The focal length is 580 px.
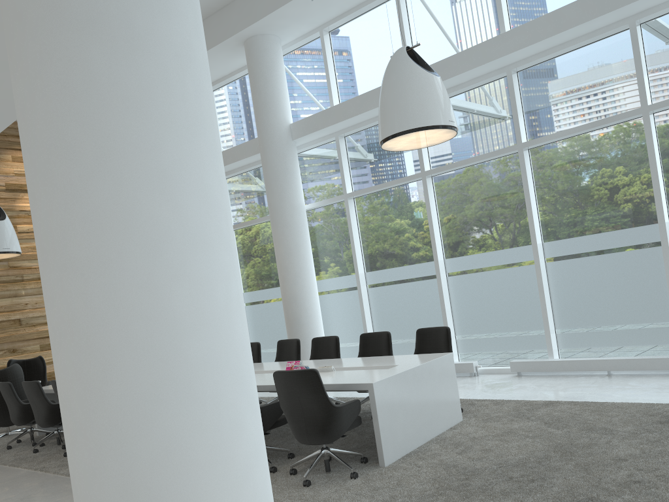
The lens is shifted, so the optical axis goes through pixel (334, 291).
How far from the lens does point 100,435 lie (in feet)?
5.71

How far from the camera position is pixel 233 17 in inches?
390

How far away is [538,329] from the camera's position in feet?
27.1

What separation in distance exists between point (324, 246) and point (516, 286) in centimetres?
372

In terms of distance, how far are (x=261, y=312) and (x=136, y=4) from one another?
1021 centimetres

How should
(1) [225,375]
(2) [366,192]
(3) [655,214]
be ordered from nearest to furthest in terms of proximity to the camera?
(1) [225,375], (3) [655,214], (2) [366,192]

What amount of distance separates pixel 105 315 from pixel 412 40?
28.3 ft

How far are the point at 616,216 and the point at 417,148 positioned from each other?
278cm

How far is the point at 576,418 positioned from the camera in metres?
5.56

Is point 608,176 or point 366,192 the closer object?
point 608,176

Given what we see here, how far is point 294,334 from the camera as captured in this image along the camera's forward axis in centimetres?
1010

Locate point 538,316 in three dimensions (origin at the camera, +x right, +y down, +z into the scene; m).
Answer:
(2.90, 0.36, 8.23)

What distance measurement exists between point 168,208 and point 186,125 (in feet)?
0.94

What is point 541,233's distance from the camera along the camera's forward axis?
8.09 metres

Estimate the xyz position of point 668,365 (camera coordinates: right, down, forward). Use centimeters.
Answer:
(393, 88, 683)

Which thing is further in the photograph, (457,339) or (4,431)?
(4,431)

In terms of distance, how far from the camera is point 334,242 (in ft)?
34.6

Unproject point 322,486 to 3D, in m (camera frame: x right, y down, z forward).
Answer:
(-0.10, 1.58, 4.70)

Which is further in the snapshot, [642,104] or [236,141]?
[236,141]

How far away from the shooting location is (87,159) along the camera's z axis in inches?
67.8

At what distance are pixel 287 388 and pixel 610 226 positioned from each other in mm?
5023

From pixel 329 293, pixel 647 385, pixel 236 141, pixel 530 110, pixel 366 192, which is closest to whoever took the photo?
pixel 647 385

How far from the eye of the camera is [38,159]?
1778 millimetres
